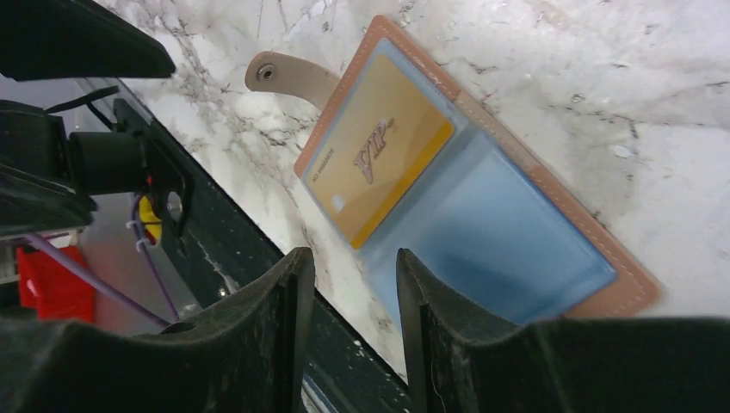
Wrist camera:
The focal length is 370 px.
> Estimate the distance between the camera and pixel [90, 298]. Answer in centimeters.
Approx. 65.8 centimeters.
> What is the range offset of pixel [392, 70] behind pixel [634, 111]? Answer in centimeters.
Approx. 5.0 centimeters.
> Camera-to-pixel [695, 164] range? Answer in centimeters.
Approx. 11.1 centimeters.
> What's the depth of pixel [173, 278] in this frame? Answer in centimeters.
Approx. 39.9 centimeters.
